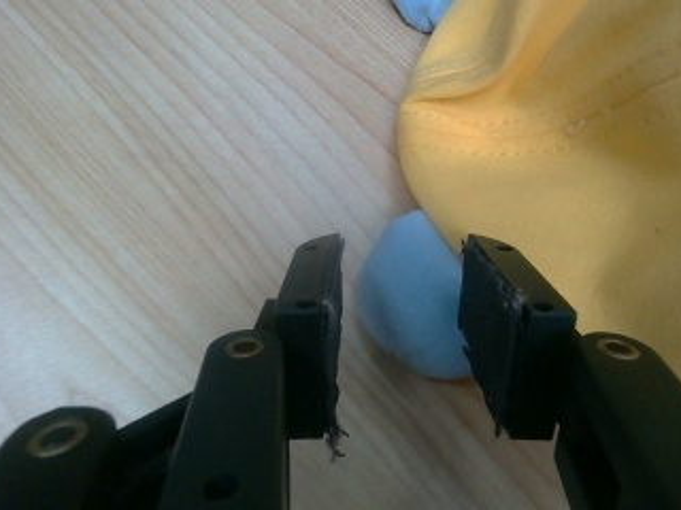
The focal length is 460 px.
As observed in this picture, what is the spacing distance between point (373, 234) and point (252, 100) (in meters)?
0.059

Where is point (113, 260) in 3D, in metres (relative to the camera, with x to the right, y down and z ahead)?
(-0.061, 0.001, 0.127)

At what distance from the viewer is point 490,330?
0.274 feet

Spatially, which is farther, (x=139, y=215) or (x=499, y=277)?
(x=139, y=215)

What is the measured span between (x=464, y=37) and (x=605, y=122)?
5.2 cm

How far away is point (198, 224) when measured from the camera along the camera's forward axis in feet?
0.439

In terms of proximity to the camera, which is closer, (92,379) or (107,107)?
(92,379)

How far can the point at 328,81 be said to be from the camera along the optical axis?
157 mm

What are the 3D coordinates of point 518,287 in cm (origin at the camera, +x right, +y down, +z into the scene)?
(3.0, 0.6, 7.6)

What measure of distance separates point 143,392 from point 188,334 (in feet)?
0.057

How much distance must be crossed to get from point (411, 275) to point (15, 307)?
10.1 cm

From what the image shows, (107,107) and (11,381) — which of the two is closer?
(11,381)

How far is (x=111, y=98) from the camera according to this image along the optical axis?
0.469 ft

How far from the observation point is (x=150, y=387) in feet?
0.386

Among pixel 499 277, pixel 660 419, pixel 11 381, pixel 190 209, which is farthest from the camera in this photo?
pixel 190 209

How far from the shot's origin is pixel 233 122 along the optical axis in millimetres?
146

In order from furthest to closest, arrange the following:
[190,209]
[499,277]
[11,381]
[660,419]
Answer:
[190,209]
[11,381]
[499,277]
[660,419]

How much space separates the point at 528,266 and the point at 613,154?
0.082m

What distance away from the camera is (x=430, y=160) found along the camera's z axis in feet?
0.466

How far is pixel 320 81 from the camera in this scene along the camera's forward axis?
156mm

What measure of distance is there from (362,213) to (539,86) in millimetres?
69

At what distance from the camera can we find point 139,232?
0.130m

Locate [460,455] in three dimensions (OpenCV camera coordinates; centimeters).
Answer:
(3.2, 5.4, 12.3)
